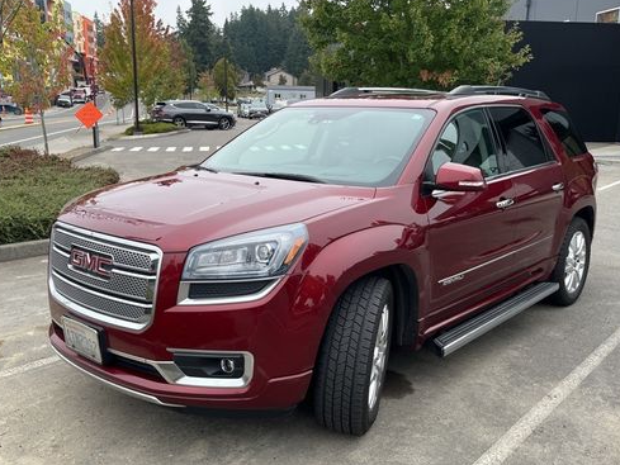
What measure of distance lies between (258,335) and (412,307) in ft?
3.67

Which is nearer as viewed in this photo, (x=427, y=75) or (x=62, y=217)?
(x=62, y=217)

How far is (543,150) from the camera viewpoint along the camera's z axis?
5142 millimetres

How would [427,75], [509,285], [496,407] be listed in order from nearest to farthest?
1. [496,407]
2. [509,285]
3. [427,75]

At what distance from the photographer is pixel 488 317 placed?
14.2 ft

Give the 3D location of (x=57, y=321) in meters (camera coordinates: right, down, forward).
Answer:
(-1.35, 0.48, 3.51)

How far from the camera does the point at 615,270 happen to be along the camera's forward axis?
276 inches

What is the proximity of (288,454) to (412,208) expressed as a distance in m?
1.46

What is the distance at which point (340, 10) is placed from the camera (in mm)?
16907

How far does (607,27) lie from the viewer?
2389cm

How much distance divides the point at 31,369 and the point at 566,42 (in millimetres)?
24057

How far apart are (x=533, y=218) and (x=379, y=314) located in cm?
204

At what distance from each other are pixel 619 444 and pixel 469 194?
5.36ft

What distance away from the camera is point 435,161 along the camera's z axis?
3.90m

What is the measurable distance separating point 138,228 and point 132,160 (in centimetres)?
1700

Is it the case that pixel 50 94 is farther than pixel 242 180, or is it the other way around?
pixel 50 94

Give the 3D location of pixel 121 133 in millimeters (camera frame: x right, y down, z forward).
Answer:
(-8989, -4705, 31347)

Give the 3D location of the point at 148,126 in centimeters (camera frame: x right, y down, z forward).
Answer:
(-769, -509, 3143)

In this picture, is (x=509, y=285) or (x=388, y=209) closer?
(x=388, y=209)

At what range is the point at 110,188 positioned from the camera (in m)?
3.95

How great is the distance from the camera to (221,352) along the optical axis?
115 inches

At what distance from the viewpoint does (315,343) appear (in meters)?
3.07

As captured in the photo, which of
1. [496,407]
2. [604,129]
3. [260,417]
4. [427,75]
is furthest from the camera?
[604,129]
